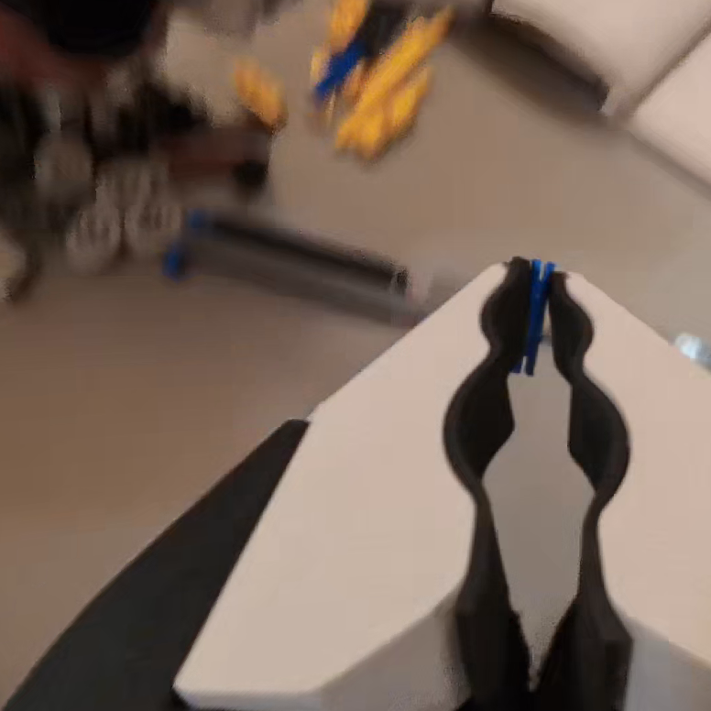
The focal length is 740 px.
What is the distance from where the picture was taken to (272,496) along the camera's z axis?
0.09m

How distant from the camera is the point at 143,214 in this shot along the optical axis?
0.28 metres

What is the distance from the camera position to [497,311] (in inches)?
4.79

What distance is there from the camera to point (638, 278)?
0.757 feet

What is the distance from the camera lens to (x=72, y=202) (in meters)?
0.29

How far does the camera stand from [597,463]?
9.9 centimetres

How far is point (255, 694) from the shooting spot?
2.69 inches
